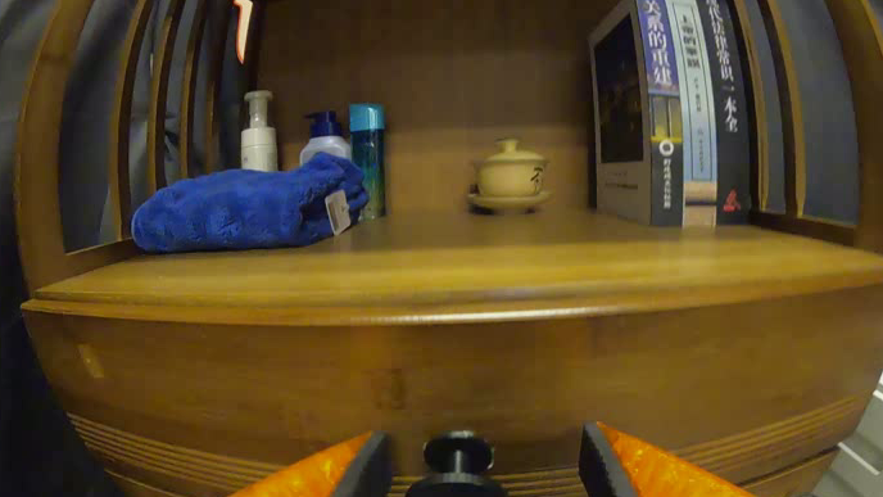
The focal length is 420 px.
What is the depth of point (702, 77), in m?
0.309
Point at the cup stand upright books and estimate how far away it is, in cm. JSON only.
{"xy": [674, 108], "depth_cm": 31.7}
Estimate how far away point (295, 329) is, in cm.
14.6
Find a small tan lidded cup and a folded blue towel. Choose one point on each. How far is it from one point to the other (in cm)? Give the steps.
Small tan lidded cup: pixel (512, 174), depth ≈ 44.1 cm
Folded blue towel: pixel (249, 207), depth ≈ 26.6 cm
Gap in the image plane ≈ 21.0 cm
Depth gap = 44.1 - 26.6 = 17.5 cm
Straight-line distance = sqrt(gap in the image plane^2 + depth gap^2) = sqrt(21.0^2 + 17.5^2) = 27.3 cm
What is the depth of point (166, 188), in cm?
28.8
